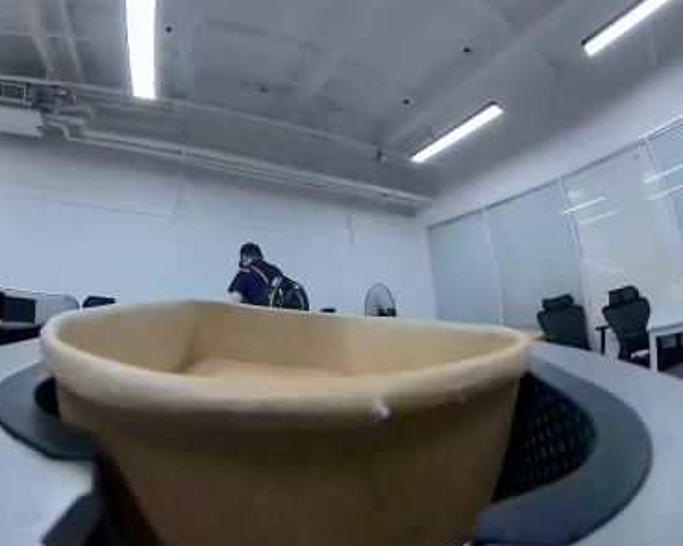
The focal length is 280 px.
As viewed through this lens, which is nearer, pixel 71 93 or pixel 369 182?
pixel 71 93

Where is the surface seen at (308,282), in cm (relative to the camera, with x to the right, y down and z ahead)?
(-42.8, 12.6, 365.9)

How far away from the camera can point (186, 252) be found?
2870 mm

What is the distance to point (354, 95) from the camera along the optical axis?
10.615ft

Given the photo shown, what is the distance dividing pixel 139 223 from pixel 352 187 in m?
2.752

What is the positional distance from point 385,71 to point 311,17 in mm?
1180

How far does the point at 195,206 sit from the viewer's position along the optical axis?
2.983m

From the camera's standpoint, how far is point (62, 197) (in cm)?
211.5

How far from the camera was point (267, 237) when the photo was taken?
3448 millimetres

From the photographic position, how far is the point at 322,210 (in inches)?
156.31

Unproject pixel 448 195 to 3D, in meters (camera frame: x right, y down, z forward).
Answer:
(1.804, -1.223, 4.436)

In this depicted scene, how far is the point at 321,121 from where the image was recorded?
146.45 inches

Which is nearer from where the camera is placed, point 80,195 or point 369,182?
point 80,195

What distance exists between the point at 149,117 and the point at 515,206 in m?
4.937

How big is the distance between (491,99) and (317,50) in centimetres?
244.4

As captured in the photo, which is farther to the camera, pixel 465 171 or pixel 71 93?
pixel 465 171

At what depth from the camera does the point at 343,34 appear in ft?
7.178

